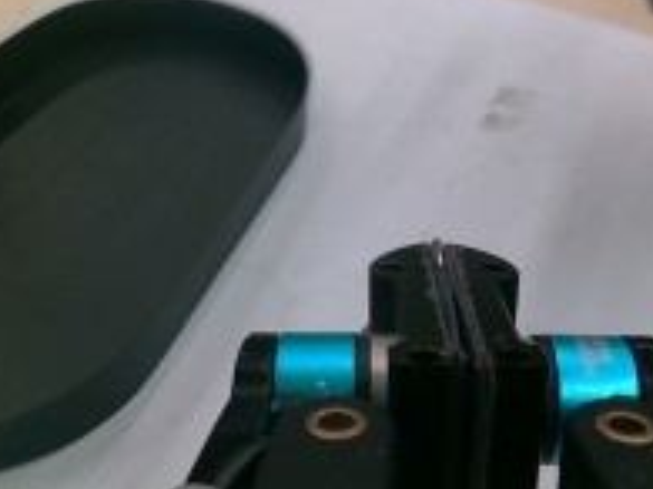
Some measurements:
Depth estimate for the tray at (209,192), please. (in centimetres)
Around 35.9 centimeters

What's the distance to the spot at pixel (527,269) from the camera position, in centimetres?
Around 34.2 centimeters

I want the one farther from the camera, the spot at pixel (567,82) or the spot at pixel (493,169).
The spot at pixel (567,82)

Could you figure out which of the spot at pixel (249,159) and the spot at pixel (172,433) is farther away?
The spot at pixel (249,159)

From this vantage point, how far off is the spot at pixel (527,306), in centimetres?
Around 32.5 centimeters

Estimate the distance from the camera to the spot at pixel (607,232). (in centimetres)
Around 36.6 centimeters

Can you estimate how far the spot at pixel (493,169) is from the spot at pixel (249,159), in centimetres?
Around 13.1 centimeters

